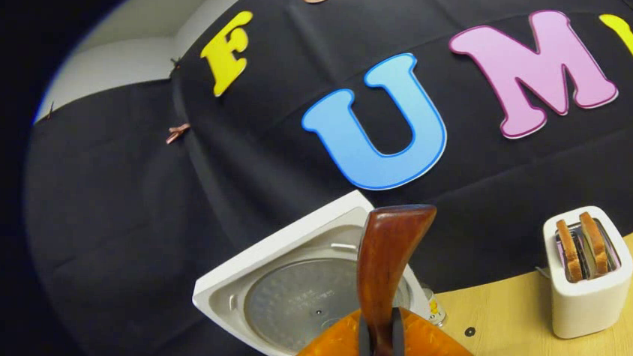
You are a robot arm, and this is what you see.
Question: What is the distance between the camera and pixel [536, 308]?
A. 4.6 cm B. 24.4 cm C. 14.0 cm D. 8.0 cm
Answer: B

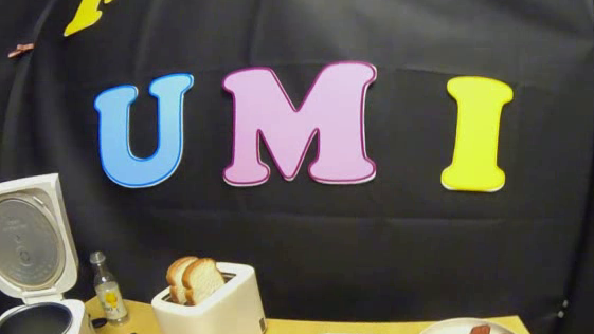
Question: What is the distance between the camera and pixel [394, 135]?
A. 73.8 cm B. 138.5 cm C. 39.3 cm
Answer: A

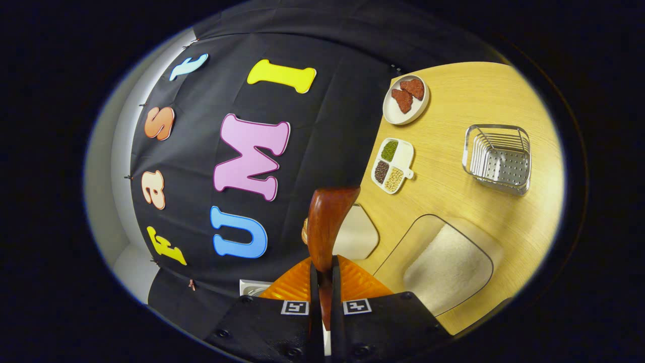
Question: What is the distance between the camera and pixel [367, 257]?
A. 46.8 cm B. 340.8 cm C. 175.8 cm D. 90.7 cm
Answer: A

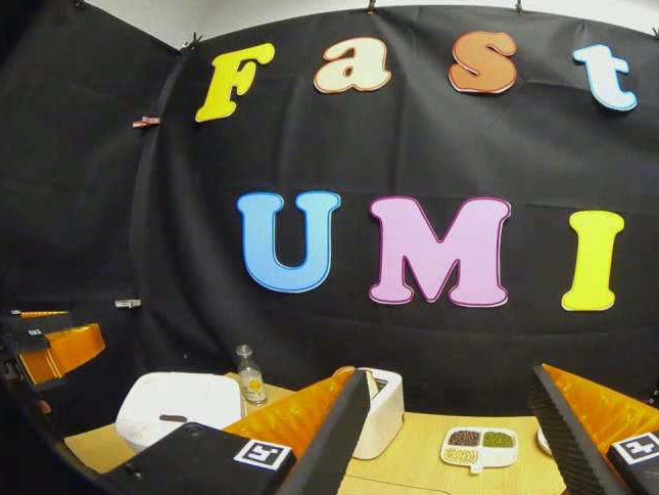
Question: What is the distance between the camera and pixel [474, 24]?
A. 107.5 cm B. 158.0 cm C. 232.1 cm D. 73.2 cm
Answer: D

